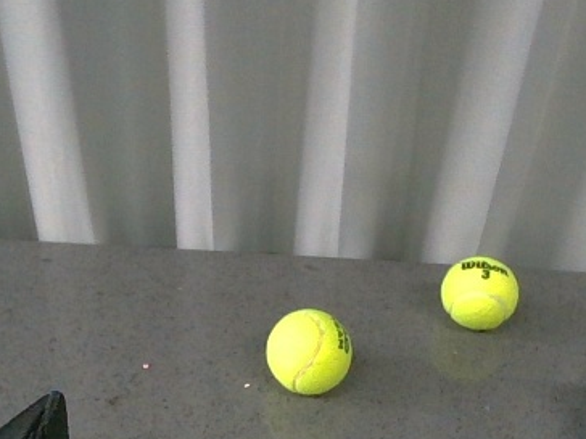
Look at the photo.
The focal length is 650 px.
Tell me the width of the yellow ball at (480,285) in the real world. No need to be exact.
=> around 7 cm
